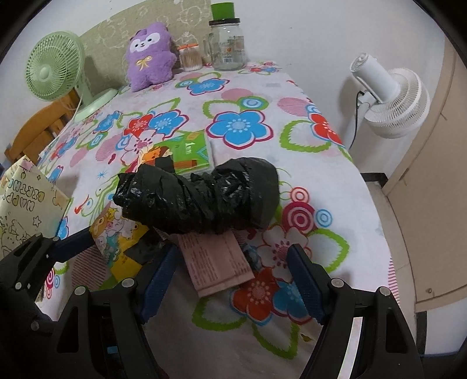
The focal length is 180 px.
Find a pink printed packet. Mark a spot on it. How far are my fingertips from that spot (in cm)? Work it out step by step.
Where the fingertips would meet: pixel (233, 249), depth ≈ 12.9 cm
Pink printed packet: pixel (216, 263), depth ≈ 11.2 cm
Forward = object depth − fingertip depth = 11.2 − 12.9 = -1.7 cm
Right of the fingertips ≈ -1.1 cm
Down from the fingertips ≈ 0.5 cm
Distance = √(forward² + right² + down²) = √((-1.7)² + (-1.1)² + 0.5²) = 2.1 cm
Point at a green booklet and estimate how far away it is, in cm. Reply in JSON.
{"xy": [190, 152], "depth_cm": 14.7}
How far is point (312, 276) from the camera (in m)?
0.078
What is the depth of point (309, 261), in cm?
9.1
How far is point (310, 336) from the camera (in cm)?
8.5
